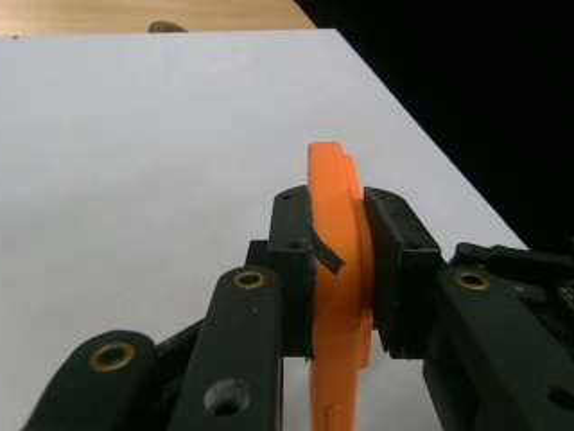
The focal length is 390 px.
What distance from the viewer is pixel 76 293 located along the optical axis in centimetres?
21.7

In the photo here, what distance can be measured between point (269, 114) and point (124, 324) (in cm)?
23.8

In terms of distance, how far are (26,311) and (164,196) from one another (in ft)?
0.356

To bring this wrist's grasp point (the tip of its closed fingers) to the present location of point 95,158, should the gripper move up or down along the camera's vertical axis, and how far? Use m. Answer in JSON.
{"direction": "up", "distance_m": 0.040}

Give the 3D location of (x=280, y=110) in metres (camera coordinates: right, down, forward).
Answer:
(-0.006, -0.105, 0.392)

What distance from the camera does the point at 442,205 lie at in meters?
0.436

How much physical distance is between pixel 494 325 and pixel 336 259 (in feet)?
0.127

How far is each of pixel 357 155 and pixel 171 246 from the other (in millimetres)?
232

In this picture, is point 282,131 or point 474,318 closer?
point 474,318

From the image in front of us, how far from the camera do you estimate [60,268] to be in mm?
221

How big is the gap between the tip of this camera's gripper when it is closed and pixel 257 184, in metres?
0.218

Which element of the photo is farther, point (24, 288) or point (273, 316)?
point (24, 288)

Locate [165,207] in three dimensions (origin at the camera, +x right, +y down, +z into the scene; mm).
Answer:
(-84, -6, 273)

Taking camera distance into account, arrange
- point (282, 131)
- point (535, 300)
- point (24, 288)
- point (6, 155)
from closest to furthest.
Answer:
point (535, 300) → point (24, 288) → point (6, 155) → point (282, 131)

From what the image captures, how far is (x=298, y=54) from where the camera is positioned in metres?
0.465

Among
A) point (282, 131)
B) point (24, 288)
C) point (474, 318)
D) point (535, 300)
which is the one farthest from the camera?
point (282, 131)

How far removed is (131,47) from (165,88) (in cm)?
5.0

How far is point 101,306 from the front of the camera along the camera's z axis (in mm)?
220

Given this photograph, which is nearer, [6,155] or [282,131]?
[6,155]

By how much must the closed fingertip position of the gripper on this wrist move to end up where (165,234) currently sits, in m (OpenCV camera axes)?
(-0.093, 0.011, 0.151)

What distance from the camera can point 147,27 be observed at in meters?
0.398

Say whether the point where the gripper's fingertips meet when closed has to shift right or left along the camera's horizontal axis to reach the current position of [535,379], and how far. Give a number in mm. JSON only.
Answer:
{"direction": "right", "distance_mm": 20}

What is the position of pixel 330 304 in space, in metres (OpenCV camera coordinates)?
(0.011, 0.021, 0.092)

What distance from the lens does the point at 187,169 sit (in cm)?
29.8

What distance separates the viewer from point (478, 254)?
0.662 ft

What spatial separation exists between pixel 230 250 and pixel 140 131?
4.49 inches

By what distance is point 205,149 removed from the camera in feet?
1.042
